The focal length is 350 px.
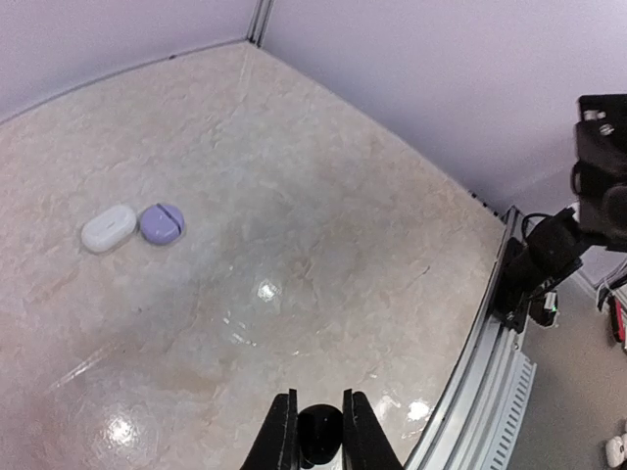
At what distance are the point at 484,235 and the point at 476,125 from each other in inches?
8.87

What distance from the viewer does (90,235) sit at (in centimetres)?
30.8

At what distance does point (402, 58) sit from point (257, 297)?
0.56 metres

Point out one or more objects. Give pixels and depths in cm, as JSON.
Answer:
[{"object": "tiny glossy black plastic earbud", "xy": [319, 437], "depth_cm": 8.0}]

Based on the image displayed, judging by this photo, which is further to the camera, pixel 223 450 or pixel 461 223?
pixel 461 223

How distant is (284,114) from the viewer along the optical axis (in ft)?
1.88

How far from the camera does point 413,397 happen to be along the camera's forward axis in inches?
13.29

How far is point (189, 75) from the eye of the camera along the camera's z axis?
0.57 metres

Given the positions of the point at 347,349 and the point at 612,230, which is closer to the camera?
the point at 612,230

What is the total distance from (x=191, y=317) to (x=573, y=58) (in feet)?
2.28

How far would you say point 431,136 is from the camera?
0.68 m

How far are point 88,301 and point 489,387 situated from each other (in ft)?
1.53

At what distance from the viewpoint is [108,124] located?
43.1 centimetres

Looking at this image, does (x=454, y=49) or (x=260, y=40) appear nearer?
(x=454, y=49)

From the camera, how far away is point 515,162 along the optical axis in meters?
0.60

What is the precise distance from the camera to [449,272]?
46.8 centimetres

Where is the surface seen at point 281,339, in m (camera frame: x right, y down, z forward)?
(-0.033, 0.103, 0.335)

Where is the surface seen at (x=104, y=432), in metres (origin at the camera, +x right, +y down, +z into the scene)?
(-0.179, 0.168, 0.224)
